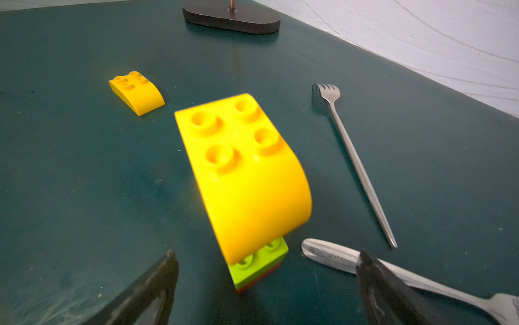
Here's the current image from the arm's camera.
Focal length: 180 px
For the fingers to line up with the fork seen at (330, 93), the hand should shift 0.092 meters to the right.
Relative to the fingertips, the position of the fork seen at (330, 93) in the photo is higher.
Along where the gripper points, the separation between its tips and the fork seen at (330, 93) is 0.205 meters.
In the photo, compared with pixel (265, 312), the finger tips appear higher.
